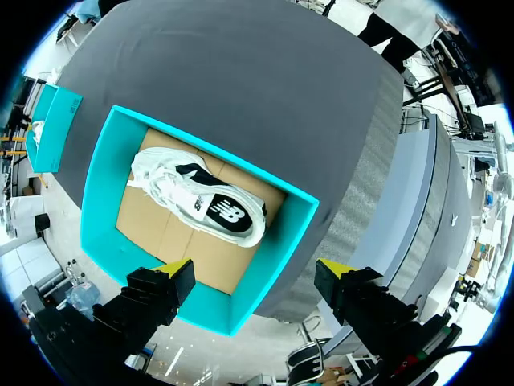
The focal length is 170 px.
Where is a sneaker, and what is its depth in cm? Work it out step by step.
Pixel: (201, 202)
Edge pixels: (182, 221), (212, 175)
Size in the image = sqrt((212 - 182)^2 + (221 - 175)^2) = 55 px
Actual size: about 8.8 cm
Depth = focal length * actual size / size in the image = 170 * 8.8 / 55 = 27.2 cm
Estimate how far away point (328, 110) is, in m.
0.34
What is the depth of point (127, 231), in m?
0.34
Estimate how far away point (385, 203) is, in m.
0.65
